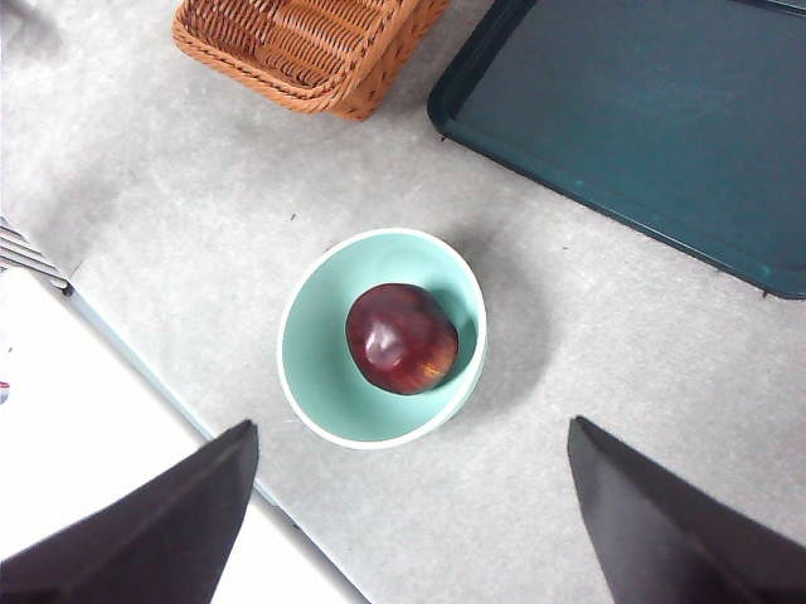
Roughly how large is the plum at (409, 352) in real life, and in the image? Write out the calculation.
Real span ≈ 6.1 cm
Edges: (366, 292), (434, 386)
Span in the image = √((434 - 366)² + (386 - 292)²) = 116 px
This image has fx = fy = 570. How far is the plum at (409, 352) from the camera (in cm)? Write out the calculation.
Distance from the camera = focal length × real span / span in the image = 570 × 6.1 / 116 = 30.0 cm
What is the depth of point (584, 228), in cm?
33.4
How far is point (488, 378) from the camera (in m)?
0.328
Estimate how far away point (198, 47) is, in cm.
41.7
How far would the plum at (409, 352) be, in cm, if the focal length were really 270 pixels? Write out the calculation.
Distance from the camera = focal length × real span / span in the image = 270 × 6.1 / 116 = 14.2 cm
